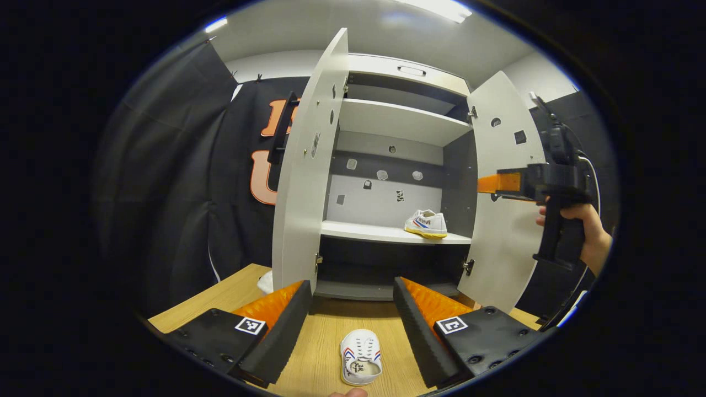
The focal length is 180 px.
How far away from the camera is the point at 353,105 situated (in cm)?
44.1

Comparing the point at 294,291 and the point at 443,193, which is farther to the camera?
the point at 443,193

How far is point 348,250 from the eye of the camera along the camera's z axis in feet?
2.06

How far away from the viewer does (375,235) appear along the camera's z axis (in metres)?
0.41

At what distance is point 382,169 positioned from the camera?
612 millimetres

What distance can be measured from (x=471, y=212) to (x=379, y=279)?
1.188ft

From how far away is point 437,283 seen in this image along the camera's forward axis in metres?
0.45

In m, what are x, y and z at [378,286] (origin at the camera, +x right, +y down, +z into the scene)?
(0.074, 0.275, 0.448)

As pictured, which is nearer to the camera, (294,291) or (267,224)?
(294,291)

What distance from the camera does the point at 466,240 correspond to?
1.318 ft

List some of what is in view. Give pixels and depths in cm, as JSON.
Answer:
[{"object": "shoe cabinet", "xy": [397, 165], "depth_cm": 61.3}]

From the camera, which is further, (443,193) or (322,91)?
(443,193)

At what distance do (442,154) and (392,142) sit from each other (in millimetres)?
211

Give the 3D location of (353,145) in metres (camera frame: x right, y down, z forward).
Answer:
(0.002, -0.228, 0.604)

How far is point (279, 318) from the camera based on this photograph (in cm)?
7.9

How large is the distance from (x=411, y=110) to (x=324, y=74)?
32.7 cm

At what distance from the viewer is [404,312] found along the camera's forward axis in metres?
0.10

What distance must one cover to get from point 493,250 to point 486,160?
27.3 cm
